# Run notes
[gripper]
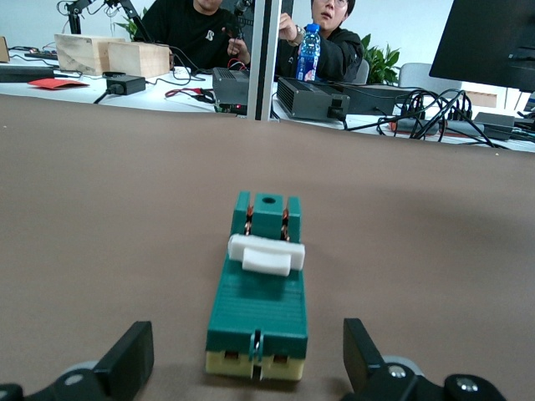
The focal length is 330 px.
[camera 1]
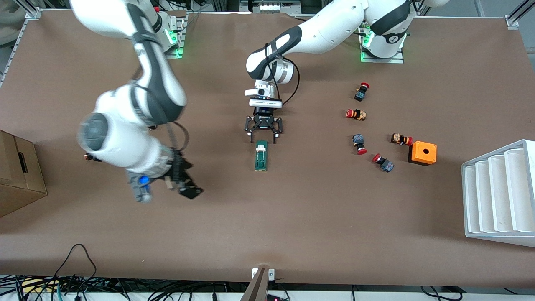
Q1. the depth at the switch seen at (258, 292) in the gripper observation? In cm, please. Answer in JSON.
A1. {"estimate_cm": 14.8}

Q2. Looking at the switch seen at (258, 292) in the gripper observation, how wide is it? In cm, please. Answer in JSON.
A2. {"estimate_cm": 4.0}

